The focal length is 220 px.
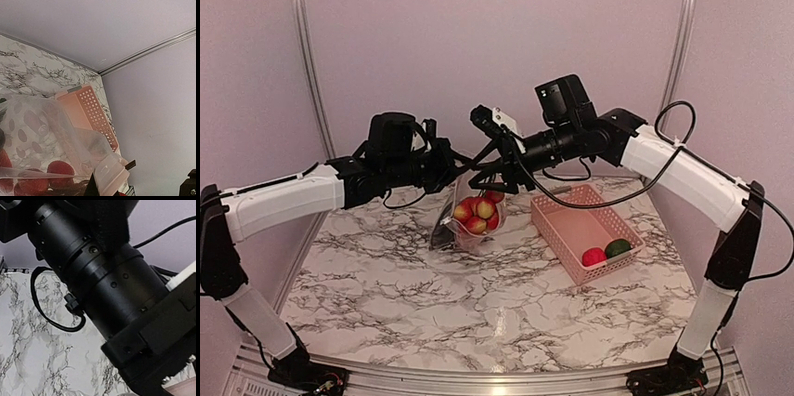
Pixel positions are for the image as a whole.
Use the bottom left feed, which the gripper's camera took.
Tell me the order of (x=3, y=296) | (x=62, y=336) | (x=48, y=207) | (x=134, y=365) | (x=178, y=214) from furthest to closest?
(x=178, y=214)
(x=3, y=296)
(x=62, y=336)
(x=48, y=207)
(x=134, y=365)

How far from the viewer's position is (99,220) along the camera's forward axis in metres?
0.119

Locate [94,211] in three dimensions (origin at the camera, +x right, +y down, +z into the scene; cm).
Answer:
(-0.1, -4.7, 11.5)

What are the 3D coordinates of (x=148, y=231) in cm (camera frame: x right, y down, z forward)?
(16.0, -20.7, 67.0)

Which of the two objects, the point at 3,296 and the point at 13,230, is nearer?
the point at 13,230

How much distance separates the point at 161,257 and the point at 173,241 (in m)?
0.073

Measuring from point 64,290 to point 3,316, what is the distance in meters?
0.185

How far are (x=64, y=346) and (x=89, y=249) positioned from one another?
1.275ft

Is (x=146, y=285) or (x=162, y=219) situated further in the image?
(x=162, y=219)

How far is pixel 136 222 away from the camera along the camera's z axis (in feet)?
2.119

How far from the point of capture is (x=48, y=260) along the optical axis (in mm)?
160

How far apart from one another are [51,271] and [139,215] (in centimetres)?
31.4

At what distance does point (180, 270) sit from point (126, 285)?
72.4 cm

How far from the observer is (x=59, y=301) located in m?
0.596

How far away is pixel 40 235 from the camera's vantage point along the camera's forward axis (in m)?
0.155

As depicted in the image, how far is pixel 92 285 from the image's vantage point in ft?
0.455

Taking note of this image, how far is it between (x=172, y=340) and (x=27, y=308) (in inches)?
19.82

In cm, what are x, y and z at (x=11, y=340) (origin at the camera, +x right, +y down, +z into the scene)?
(-19.9, 9.8, 48.2)

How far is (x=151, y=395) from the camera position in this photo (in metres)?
0.128

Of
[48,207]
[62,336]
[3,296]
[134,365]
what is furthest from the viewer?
[3,296]

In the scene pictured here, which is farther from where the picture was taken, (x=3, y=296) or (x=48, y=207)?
(x=3, y=296)

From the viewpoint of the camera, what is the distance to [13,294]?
0.585 m

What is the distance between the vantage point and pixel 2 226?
0.494 ft
